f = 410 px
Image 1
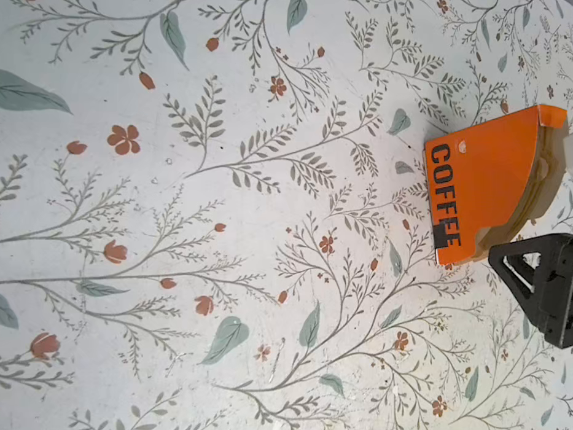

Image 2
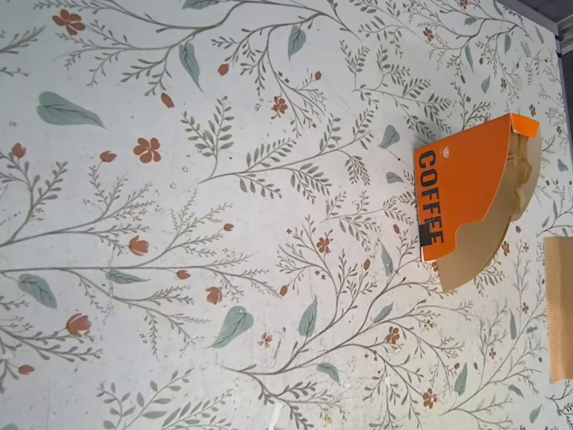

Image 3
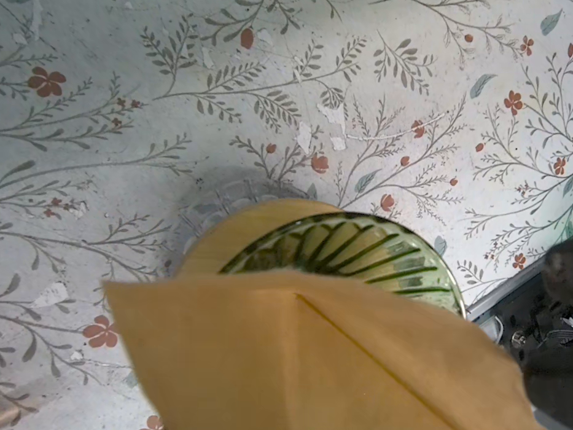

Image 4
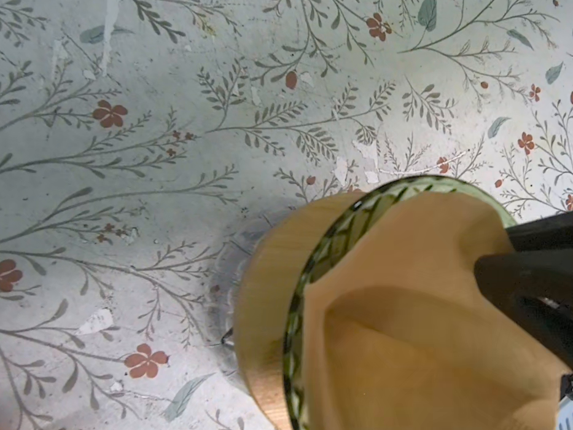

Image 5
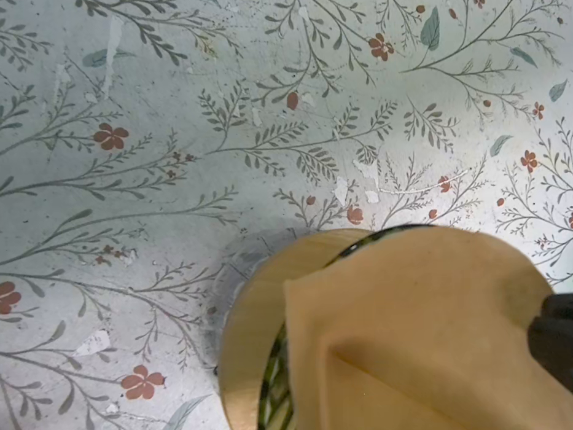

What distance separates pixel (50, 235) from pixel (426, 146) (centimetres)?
distance from pixel (50, 235) to pixel (426, 146) is roughly 23.5 cm

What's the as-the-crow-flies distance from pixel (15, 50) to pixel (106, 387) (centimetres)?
Pixel (15, 50) and pixel (106, 387) are 16.1 cm apart.

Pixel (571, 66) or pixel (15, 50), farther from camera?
Between pixel (15, 50) and pixel (571, 66), the one that lies farther from the camera is pixel (571, 66).

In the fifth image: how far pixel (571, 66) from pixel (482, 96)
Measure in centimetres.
Pixel (571, 66) and pixel (482, 96) are 12.3 cm apart.

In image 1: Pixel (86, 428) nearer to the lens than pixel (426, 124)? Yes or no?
yes

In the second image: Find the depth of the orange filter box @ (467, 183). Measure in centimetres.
The orange filter box @ (467, 183) has a depth from the camera of 35.5 cm.

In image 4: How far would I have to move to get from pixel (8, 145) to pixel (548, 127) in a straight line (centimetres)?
The vector from pixel (8, 145) to pixel (548, 127) has a length of 38.7 cm.

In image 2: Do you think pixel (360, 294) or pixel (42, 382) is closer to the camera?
Of pixel (360, 294) and pixel (42, 382), the one in front from the camera's view is pixel (42, 382).

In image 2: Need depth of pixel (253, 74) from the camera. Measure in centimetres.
The depth at pixel (253, 74) is 35.7 cm.

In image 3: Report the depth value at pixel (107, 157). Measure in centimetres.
The depth of pixel (107, 157) is 25.6 cm.

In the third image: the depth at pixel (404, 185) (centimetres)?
The estimated depth of pixel (404, 185) from the camera is 30.1 cm.

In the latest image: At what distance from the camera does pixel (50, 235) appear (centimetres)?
The distance from the camera to pixel (50, 235) is 24.2 cm.

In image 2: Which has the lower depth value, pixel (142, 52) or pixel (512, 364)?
Of pixel (142, 52) and pixel (512, 364), the shallower in depth is pixel (142, 52).

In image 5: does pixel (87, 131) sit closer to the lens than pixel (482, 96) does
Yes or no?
yes

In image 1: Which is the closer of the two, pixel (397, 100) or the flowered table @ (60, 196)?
In the comparison between pixel (397, 100) and the flowered table @ (60, 196), the closer to the camera is the flowered table @ (60, 196).

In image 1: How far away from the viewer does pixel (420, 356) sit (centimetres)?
Relative to the camera, pixel (420, 356) sits at a depth of 34.9 cm.

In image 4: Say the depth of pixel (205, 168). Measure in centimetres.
The distance between the lens and pixel (205, 168) is 26.2 cm.

